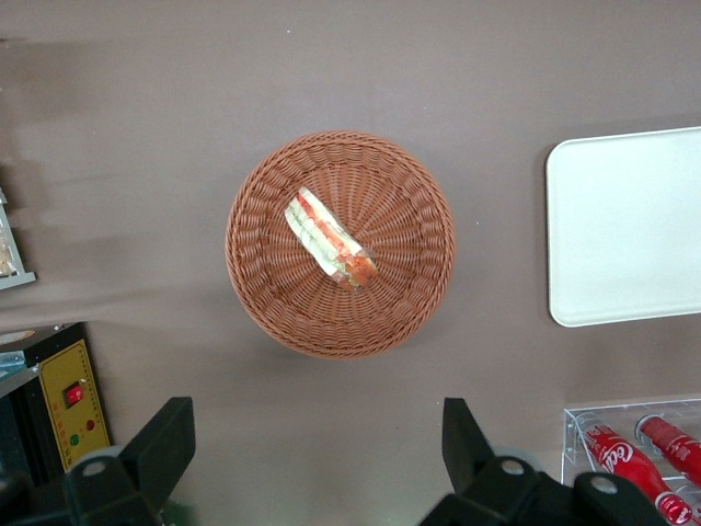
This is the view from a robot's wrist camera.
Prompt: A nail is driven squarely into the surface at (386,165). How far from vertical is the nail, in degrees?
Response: 61

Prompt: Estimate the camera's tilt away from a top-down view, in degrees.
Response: 9

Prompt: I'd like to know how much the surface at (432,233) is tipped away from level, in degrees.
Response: 61

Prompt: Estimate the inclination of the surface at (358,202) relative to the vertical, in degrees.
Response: 87

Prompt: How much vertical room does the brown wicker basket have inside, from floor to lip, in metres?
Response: 0.046

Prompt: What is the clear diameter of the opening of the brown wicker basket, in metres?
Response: 0.273

